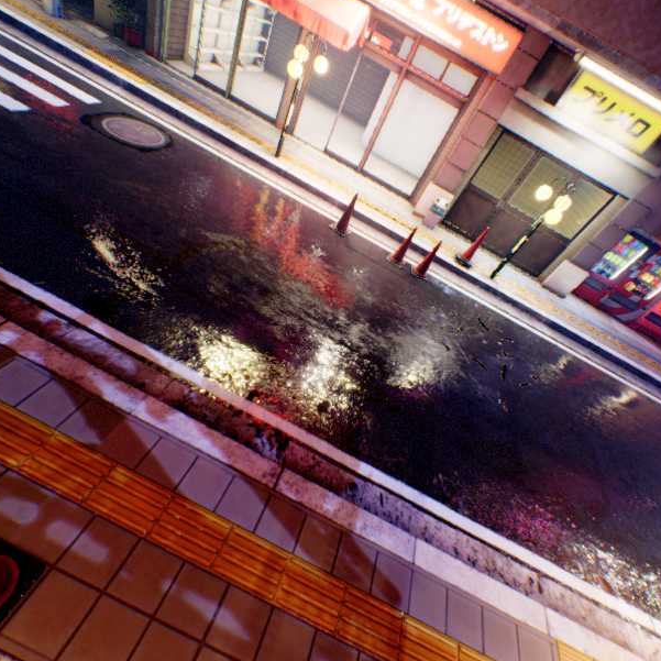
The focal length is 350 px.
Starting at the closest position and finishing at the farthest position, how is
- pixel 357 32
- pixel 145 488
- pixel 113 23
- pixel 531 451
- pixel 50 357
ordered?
pixel 145 488, pixel 50 357, pixel 531 451, pixel 357 32, pixel 113 23

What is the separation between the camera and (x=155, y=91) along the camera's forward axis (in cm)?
812

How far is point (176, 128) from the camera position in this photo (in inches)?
305

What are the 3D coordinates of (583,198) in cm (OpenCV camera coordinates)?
(710, -370, 966)

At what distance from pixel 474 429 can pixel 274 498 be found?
3.09 metres

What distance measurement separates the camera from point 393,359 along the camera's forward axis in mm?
5208

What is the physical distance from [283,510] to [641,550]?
4887mm

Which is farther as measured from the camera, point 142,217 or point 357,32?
point 357,32

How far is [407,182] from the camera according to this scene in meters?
11.3

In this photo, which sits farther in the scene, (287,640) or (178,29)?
(178,29)

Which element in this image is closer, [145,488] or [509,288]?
[145,488]

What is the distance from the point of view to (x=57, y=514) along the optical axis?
7.90 feet

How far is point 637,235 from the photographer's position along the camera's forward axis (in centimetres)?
853

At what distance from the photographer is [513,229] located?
8.97m

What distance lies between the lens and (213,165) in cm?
722

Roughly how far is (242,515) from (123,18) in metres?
12.4

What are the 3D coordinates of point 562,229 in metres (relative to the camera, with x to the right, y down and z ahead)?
(6.66, -2.90, 9.89)

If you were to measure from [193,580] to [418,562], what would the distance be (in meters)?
1.86

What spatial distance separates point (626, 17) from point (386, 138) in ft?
22.1

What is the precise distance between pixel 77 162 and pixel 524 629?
802 centimetres

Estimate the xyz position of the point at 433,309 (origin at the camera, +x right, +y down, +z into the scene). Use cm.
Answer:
(199, -40, 670)

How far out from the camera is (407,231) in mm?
8325

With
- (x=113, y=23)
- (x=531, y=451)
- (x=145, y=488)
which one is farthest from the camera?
(x=113, y=23)
